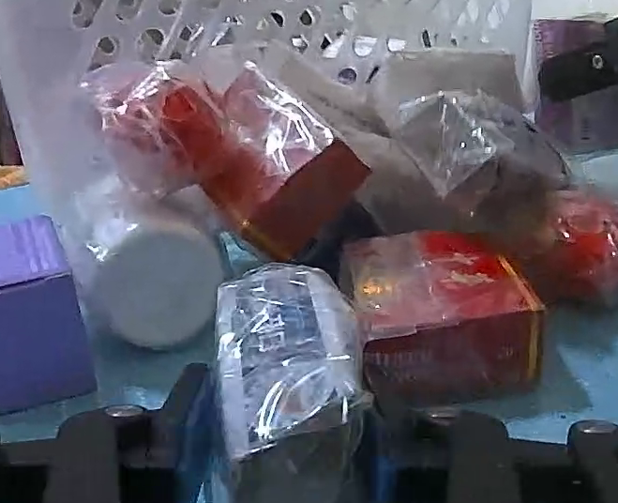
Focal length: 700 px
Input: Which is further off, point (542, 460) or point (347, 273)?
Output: point (347, 273)
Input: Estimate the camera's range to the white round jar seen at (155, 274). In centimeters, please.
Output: around 19.6 cm
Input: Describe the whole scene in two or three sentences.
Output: Several packaged items, many in clear plastic wrapping, are piled on a blue surface in front of a pale plastic basket with holes in it. Red boxes, a white round container and a purple box are among them. Black gripper parts show along the bottom edge, with a plastic-wrapped item between them.
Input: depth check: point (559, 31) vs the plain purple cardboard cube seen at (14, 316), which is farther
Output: point (559, 31)
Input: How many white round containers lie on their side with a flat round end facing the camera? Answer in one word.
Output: One
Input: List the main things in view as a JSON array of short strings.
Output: ["perforated pale plastic basket", "red boxes", "white round container", "purple box", "clear plastic-wrapped items", "black gripper parts", "blue surface"]
